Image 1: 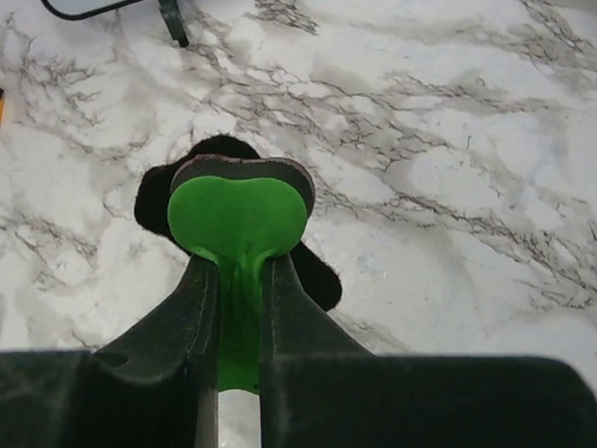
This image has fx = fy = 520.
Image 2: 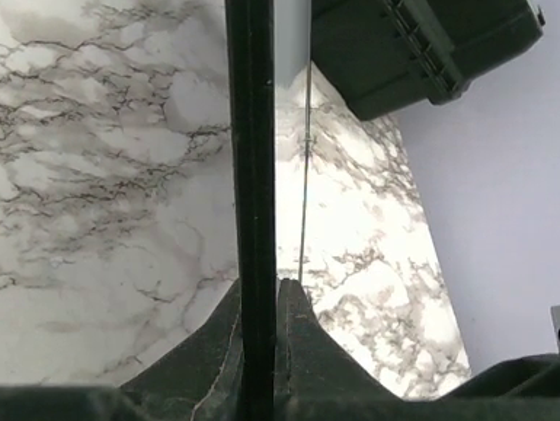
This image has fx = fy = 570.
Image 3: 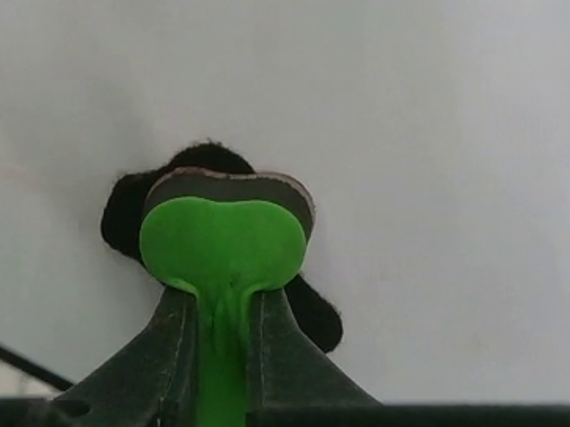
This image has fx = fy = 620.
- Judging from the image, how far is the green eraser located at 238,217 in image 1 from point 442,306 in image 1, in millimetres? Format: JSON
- {"estimate_mm": 262}
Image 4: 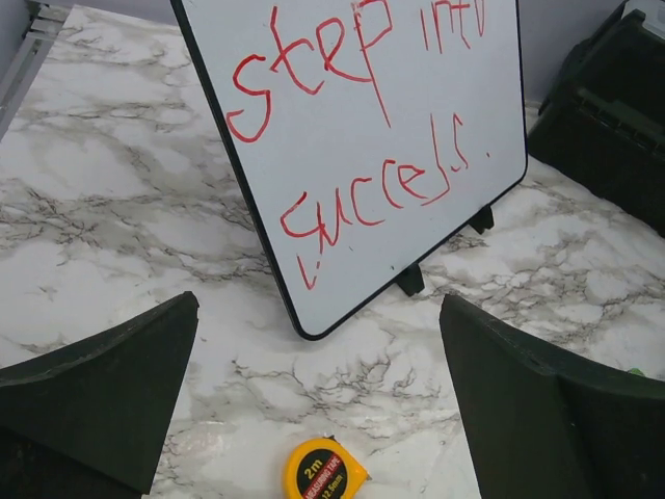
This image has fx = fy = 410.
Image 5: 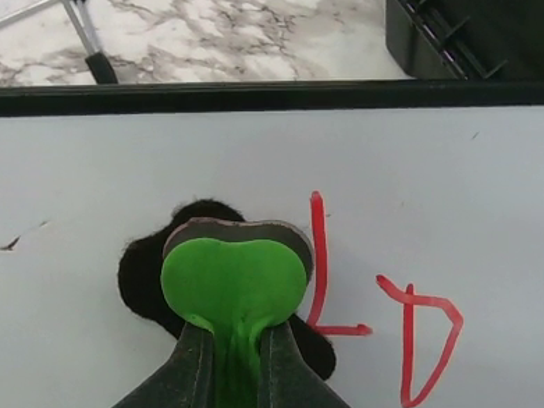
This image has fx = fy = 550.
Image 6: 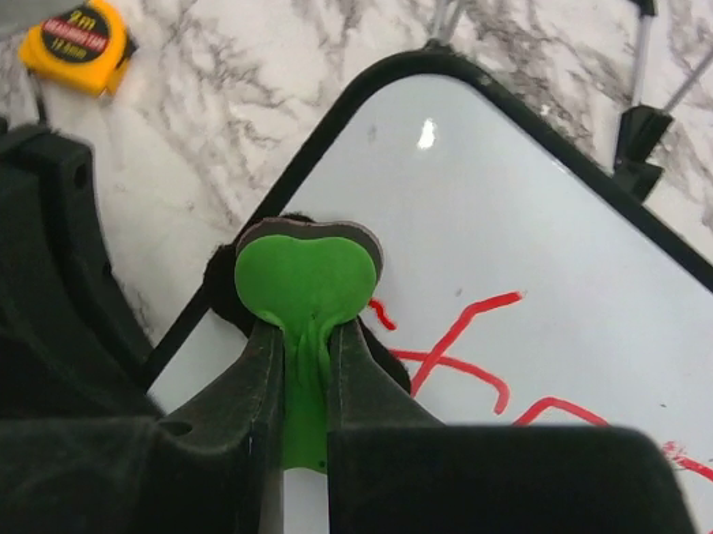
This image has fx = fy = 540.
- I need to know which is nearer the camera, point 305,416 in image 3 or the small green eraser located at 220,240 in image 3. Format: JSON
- {"estimate": "point 305,416 in image 3"}
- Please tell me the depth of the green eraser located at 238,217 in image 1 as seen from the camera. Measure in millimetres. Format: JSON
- {"estimate_mm": 123}
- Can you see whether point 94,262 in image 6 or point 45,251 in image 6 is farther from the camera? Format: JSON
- {"estimate": "point 94,262 in image 6"}
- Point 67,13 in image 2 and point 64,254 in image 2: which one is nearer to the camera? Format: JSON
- {"estimate": "point 64,254 in image 2"}
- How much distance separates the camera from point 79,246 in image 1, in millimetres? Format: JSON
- {"estimate_mm": 424}
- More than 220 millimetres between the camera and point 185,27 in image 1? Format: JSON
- {"estimate": true}
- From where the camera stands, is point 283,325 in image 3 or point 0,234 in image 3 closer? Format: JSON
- {"estimate": "point 283,325 in image 3"}
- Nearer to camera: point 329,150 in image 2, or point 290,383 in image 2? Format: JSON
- {"estimate": "point 290,383 in image 2"}
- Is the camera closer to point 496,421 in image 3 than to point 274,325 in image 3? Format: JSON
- {"estimate": true}
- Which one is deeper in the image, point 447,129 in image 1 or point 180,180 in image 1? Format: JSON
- {"estimate": "point 447,129 in image 1"}
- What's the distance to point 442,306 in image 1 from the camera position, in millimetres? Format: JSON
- {"estimate_mm": 355}
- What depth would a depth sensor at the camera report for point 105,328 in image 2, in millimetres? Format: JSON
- {"estimate_mm": 297}
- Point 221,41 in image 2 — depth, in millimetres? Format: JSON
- {"estimate_mm": 474}
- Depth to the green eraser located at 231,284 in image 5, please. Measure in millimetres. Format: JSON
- {"estimate_mm": 121}
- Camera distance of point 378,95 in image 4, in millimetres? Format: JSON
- {"estimate_mm": 360}
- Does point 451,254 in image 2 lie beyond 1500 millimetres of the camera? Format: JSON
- {"estimate": false}
